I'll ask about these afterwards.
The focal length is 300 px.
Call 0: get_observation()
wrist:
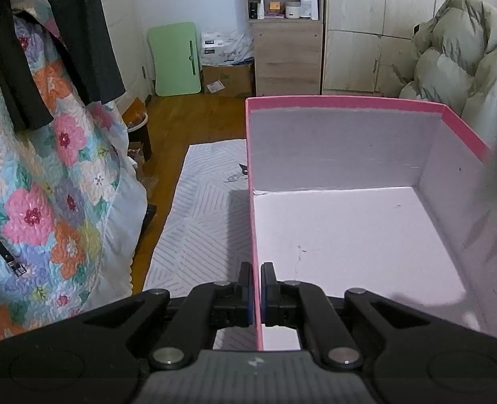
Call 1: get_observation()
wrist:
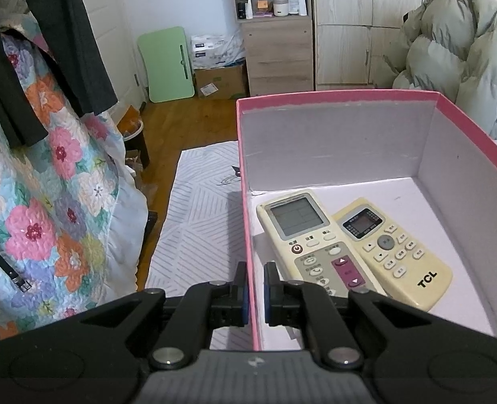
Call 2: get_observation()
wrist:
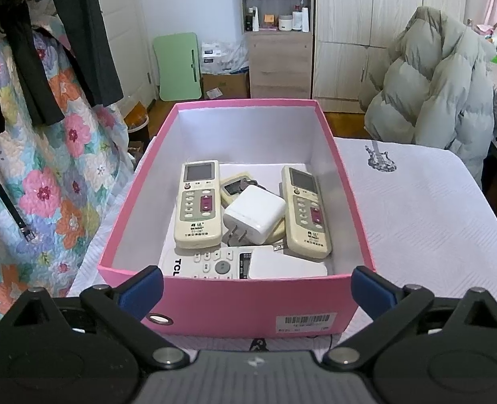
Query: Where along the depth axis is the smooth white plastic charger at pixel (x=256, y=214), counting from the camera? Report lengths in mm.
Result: 320
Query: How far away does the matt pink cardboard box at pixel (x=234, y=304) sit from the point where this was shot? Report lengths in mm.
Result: 211
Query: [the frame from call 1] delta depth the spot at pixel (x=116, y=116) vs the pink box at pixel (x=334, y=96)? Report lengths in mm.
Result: 1089
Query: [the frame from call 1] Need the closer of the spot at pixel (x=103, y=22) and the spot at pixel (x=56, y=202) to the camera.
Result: spot at pixel (x=56, y=202)
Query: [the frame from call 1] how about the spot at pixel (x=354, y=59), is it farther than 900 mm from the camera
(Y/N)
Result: Y.
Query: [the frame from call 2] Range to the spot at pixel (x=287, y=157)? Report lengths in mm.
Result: 453
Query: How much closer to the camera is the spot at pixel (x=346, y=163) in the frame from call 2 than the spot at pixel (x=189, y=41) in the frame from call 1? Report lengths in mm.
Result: 1470
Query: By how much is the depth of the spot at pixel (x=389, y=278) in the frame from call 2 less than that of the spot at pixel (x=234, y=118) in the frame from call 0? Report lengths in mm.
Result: 1575
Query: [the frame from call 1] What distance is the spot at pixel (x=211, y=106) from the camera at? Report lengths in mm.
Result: 2033
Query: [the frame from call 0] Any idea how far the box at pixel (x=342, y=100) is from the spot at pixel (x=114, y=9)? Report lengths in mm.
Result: 1902
